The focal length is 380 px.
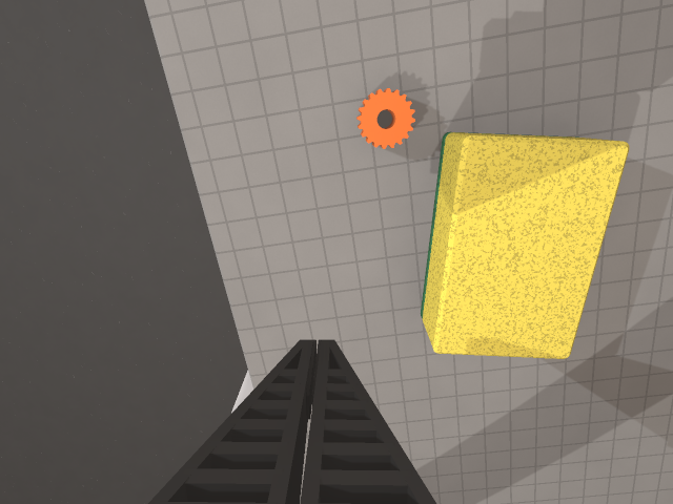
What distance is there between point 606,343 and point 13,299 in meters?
1.464

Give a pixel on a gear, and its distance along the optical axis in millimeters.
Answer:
(399, 118), 188 millimeters

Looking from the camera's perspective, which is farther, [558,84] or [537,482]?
[537,482]

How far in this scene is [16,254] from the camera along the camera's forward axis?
109.9 centimetres

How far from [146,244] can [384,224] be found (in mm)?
1026

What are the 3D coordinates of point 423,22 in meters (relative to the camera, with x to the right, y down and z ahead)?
(0.043, -0.113, 0.188)

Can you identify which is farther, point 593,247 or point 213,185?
point 213,185

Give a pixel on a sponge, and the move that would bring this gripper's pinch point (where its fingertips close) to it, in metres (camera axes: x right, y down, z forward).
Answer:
[516, 240], offset (0.093, -0.041, 0.045)

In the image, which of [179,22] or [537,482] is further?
[537,482]

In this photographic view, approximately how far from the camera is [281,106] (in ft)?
0.665

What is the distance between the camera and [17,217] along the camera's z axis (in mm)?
1061

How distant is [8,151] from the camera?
1.000 meters

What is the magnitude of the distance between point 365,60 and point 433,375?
7.83 inches

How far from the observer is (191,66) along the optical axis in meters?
0.197

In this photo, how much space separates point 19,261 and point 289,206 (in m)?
1.260

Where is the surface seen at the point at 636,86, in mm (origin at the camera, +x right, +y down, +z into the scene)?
(154, -85, 195)

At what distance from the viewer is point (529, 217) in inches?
7.02

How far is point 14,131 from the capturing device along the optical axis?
3.225ft

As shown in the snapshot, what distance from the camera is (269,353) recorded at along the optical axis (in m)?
0.255
